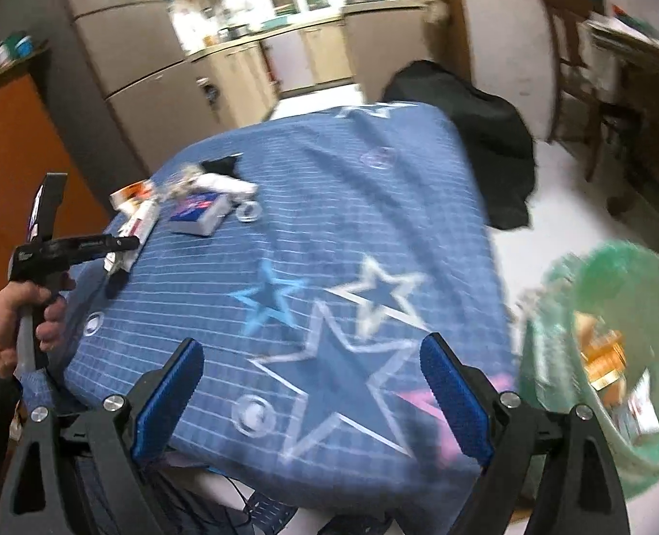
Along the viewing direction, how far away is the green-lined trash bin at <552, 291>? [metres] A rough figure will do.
Estimated at 0.21 metres.
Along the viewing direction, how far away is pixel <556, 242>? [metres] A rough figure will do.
Estimated at 0.80 metres.
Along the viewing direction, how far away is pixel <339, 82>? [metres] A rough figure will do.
Estimated at 2.68 metres.
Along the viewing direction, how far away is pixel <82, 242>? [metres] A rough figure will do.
Estimated at 0.23 metres.
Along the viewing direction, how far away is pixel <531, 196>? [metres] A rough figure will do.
Estimated at 0.98 metres.
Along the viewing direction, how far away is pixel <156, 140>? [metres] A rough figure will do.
Estimated at 0.91 metres.
